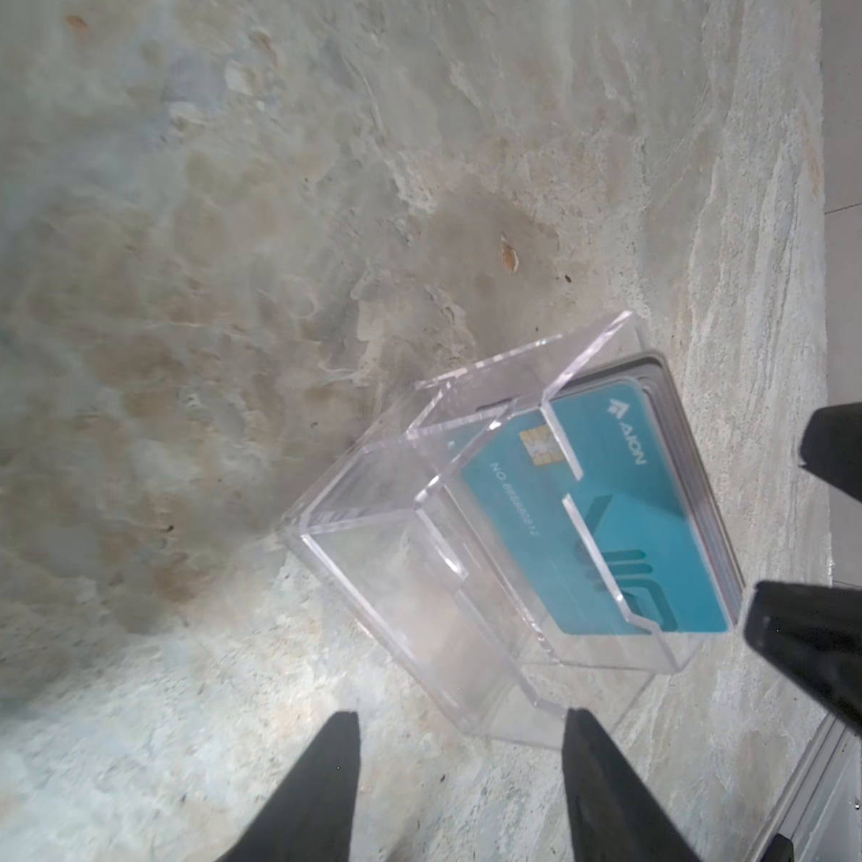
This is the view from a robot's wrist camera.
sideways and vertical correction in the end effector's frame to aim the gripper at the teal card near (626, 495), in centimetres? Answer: It's 4.1 centimetres to the right and 2.4 centimetres up in the gripper's frame.
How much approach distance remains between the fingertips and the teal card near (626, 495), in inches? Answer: 1.6 inches in the pointing direction.
